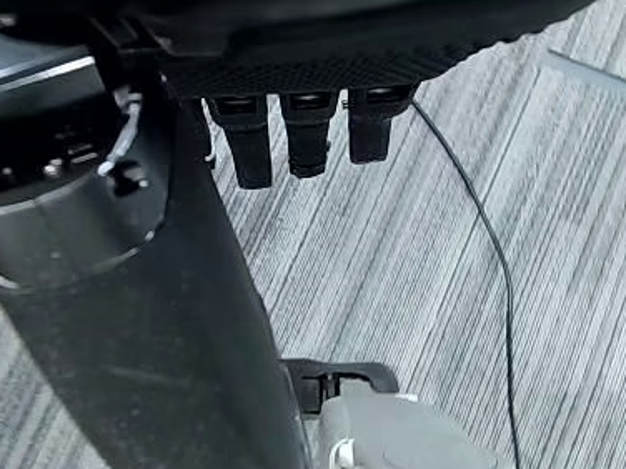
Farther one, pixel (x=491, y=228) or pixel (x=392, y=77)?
Pixel (x=491, y=228).
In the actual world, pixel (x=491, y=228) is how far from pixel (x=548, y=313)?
Around 11.3 centimetres.
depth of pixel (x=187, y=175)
Around 6.8 centimetres.
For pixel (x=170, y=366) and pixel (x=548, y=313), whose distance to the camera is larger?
Pixel (x=548, y=313).
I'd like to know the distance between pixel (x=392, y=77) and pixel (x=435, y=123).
Around 57.7 centimetres.
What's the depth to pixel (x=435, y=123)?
Around 62.2 centimetres.
